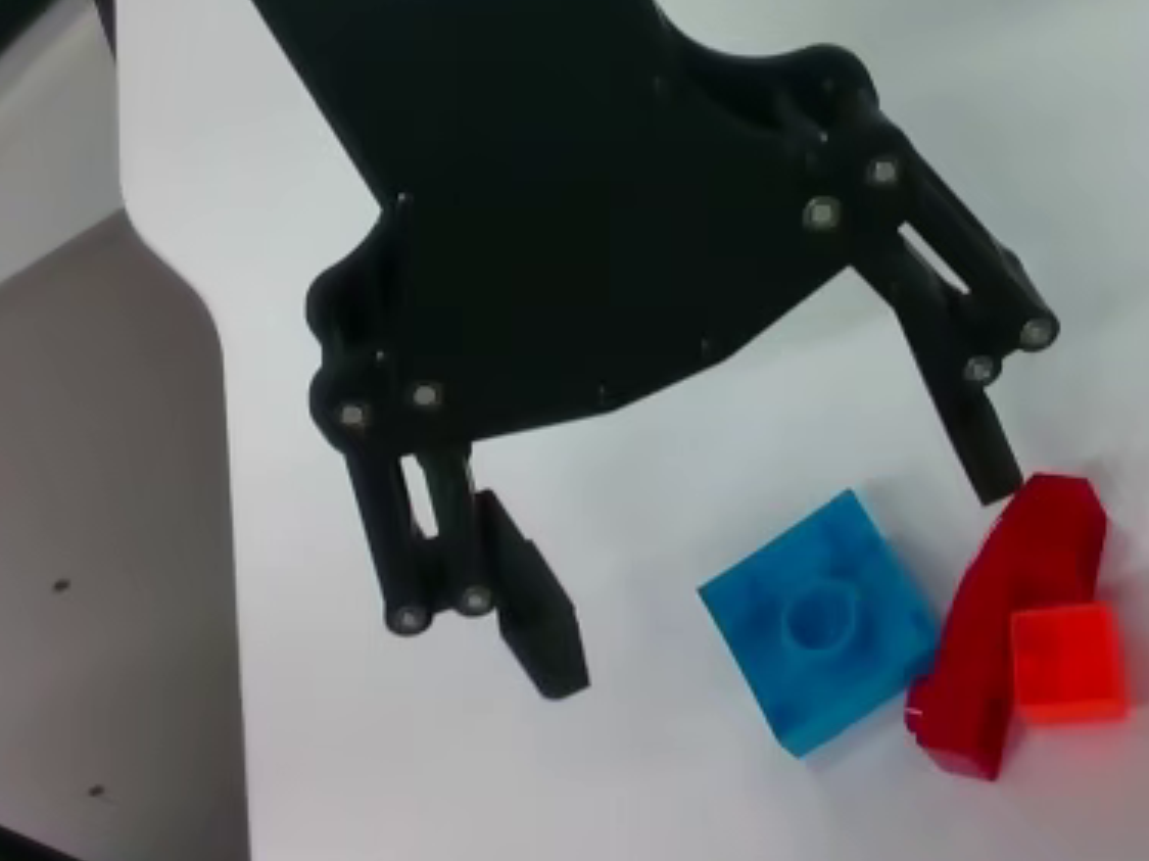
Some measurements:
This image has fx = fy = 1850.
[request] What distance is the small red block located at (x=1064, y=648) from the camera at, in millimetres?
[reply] Somewhere near 288 mm.
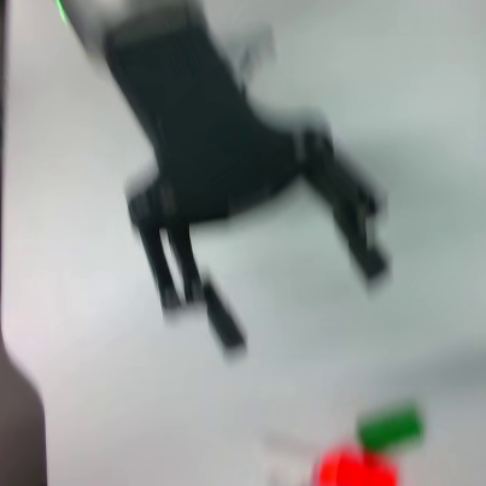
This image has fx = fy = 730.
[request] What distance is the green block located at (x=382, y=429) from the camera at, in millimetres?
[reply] Somewhere near 374 mm.
